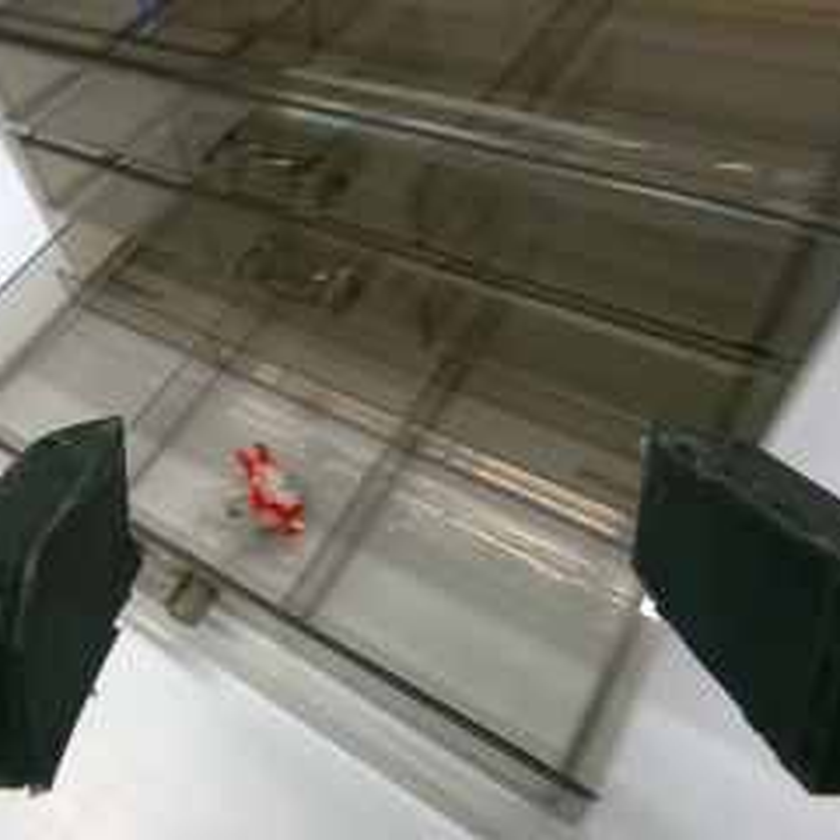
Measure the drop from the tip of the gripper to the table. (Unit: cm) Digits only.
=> 9.7
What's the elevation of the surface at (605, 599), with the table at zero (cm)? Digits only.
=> 0.0
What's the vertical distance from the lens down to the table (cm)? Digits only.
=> 19.2
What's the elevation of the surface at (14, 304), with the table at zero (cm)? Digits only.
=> 2.1
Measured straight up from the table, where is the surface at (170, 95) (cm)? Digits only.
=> 9.4
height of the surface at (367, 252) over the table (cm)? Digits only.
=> 6.5
